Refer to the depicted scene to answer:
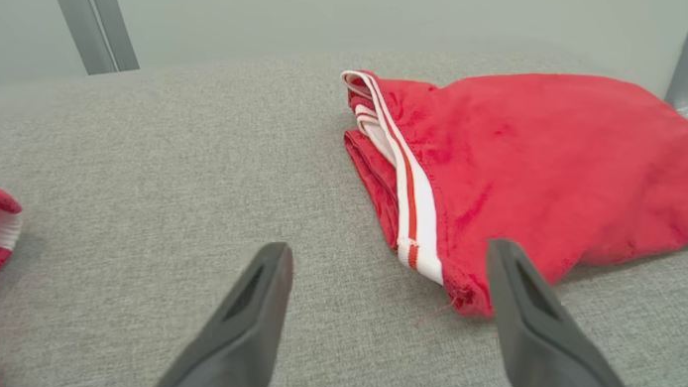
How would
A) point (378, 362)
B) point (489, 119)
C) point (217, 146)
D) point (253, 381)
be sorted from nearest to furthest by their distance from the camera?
point (253, 381), point (378, 362), point (489, 119), point (217, 146)

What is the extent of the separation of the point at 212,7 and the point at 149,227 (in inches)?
22.32

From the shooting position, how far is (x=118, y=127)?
0.332 metres

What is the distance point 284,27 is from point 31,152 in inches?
20.08

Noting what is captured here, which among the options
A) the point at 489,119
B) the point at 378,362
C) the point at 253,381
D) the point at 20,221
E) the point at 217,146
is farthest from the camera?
the point at 217,146

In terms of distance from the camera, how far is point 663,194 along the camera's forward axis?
222mm

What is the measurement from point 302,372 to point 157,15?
2.228 feet

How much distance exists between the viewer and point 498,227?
8.15 inches

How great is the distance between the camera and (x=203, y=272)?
0.736ft

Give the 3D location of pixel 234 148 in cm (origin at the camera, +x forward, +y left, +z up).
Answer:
(30.3, 6.6, 2.7)

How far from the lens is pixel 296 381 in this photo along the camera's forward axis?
0.182 m

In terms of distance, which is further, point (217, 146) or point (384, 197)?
point (217, 146)

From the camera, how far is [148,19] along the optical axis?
0.727m

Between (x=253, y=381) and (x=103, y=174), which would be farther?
(x=103, y=174)

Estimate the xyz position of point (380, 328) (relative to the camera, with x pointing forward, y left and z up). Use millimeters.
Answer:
(197, -15, -55)

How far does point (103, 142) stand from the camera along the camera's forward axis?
31.7 centimetres

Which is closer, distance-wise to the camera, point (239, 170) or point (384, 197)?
point (384, 197)

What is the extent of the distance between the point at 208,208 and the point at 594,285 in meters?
0.190

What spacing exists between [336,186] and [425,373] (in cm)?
11.8

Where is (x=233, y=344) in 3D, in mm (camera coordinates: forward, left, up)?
(81, 18, -25)

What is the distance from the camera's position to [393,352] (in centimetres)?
18.8

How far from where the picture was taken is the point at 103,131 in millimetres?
331

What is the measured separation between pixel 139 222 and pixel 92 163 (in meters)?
0.073
